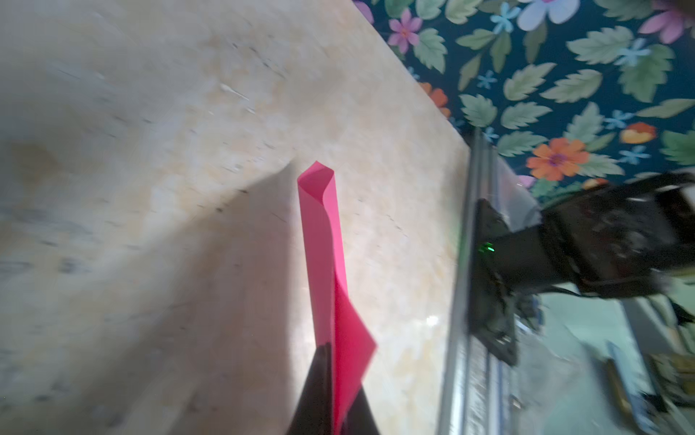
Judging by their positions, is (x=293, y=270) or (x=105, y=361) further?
(x=293, y=270)

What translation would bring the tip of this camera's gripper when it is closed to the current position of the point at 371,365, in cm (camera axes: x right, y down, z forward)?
(2.5, 4.5, 7.3)

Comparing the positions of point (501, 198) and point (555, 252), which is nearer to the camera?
point (555, 252)

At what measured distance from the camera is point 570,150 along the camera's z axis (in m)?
0.471

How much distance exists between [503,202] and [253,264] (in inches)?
17.97

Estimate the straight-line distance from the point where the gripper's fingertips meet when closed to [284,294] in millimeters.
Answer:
66

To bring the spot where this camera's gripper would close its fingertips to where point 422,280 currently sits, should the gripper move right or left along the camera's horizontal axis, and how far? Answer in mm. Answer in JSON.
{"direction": "right", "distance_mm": 83}

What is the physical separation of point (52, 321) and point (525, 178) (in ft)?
2.303

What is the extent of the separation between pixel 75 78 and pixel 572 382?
56.9 cm

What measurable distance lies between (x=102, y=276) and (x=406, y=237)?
22.2 centimetres

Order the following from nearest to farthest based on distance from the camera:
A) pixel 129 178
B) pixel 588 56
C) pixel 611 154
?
1. pixel 129 178
2. pixel 588 56
3. pixel 611 154

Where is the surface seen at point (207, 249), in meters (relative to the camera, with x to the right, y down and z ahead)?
(-0.072, 0.016, 0.136)

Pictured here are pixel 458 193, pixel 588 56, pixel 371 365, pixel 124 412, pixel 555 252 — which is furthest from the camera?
pixel 588 56

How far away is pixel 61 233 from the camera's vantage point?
4.16 inches

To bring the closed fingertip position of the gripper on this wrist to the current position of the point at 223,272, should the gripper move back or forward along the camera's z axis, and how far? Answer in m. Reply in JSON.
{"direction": "forward", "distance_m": 0.042}

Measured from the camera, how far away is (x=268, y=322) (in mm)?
141

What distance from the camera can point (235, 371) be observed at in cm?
12.3

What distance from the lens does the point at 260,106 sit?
0.198 metres

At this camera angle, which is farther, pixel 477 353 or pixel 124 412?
pixel 477 353

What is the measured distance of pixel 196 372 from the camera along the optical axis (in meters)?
0.114

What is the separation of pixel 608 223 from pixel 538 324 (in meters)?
0.179

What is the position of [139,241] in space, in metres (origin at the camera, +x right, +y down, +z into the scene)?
(-0.098, 0.011, 0.120)

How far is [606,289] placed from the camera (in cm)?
19.5

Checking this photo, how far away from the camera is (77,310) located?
100mm

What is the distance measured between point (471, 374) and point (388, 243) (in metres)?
0.132

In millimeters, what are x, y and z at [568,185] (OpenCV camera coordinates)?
(489, -66, 507)

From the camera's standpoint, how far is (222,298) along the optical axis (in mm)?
132
